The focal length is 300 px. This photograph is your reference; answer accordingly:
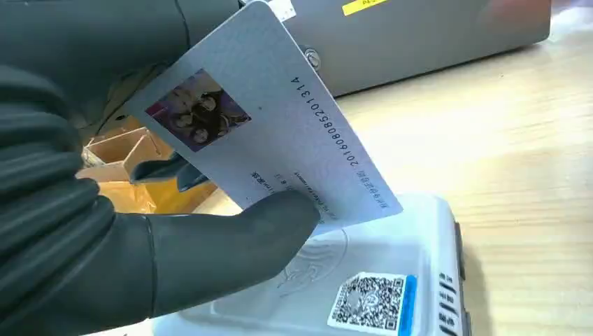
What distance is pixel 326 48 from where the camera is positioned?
1.367 feet

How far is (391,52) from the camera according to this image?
15.60 inches

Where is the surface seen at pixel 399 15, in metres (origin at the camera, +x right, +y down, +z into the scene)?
(0.118, -0.194, 0.367)

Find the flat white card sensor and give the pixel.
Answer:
(391, 281)

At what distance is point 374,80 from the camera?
1.399 ft

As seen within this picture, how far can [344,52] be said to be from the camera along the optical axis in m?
0.413

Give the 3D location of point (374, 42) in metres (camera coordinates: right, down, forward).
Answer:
(0.093, -0.173, 0.395)

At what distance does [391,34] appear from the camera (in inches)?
15.09

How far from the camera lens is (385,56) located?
402mm

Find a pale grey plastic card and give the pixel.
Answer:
(280, 134)

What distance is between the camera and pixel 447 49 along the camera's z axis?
0.376 meters

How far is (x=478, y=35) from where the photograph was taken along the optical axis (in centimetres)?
35.8
